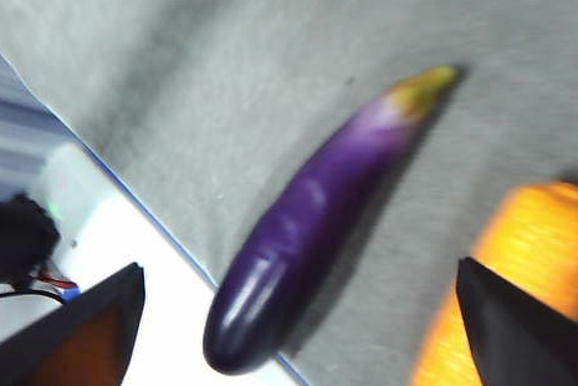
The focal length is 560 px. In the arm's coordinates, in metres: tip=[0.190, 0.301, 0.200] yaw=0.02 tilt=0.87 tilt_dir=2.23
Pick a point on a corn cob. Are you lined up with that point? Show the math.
Corn cob: at (548, 250)
Spot straight below the gripper: (516, 297)
Error right in the picture: about 0.022 m
Error up in the picture: about 0.018 m
Picture right, in the arm's axes = (cos(yaw), sin(yaw)) = (cos(0.02), sin(0.02)) = (1.000, 0.020)
Picture up, in the arm's axes = (-sin(yaw), cos(yaw)) = (-0.020, 1.000)
Move = error right * picture right + error up * picture up = 0.022 * (1.000, 0.020) + 0.018 * (-0.020, 1.000) = (0.022, 0.018) m
Goal = tip + move = (0.190, 0.301) + (0.022, 0.018) = (0.212, 0.319) m
Length of the move = sqrt(0.022^2 + 0.018^2) = 0.028 m
Lined up (within 0.02 m)? 0.028 >= 0.02, so no
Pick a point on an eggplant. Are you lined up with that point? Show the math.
Eggplant: at (316, 225)
Spot straight below the gripper: (516, 297)
Error right in the picture: about -0.085 m
Error up in the picture: about 0.034 m
Picture right, in the arm's axes = (cos(yaw), sin(yaw)) = (cos(0.02), sin(0.02)) = (1.000, 0.020)
Picture up, in the arm's axes = (-sin(yaw), cos(yaw)) = (-0.020, 1.000)
Move = error right * picture right + error up * picture up = -0.085 * (1.000, 0.020) + 0.034 * (-0.020, 1.000) = (-0.086, 0.032) m
Goal = tip + move = (0.190, 0.301) + (-0.086, 0.032) = (0.104, 0.333) m
Length of the move = sqrt((-0.086)^2 + 0.032^2) = 0.092 m
Lined up (within 0.02 m)? 0.092 >= 0.02, so no
